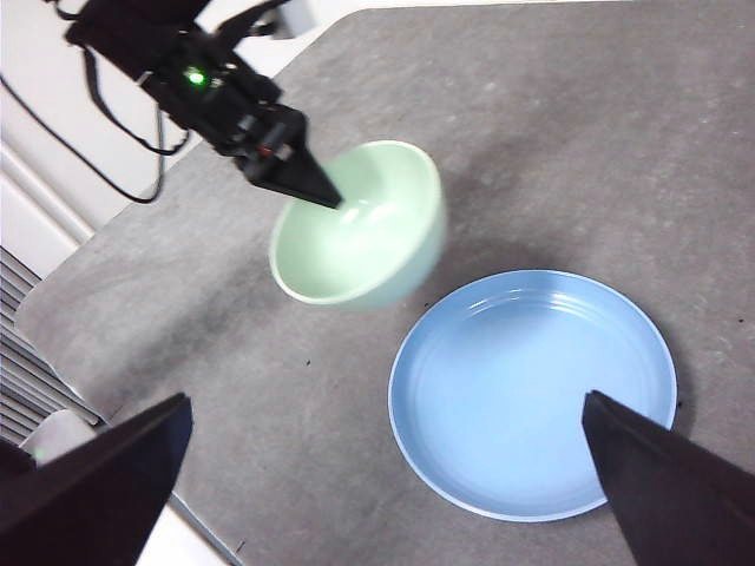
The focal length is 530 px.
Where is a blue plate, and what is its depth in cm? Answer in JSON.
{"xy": [530, 395], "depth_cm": 39.5}
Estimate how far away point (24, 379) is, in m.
1.333
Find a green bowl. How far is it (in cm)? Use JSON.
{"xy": [359, 231], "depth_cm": 45.7}
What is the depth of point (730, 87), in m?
0.529
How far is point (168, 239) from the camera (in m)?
0.707
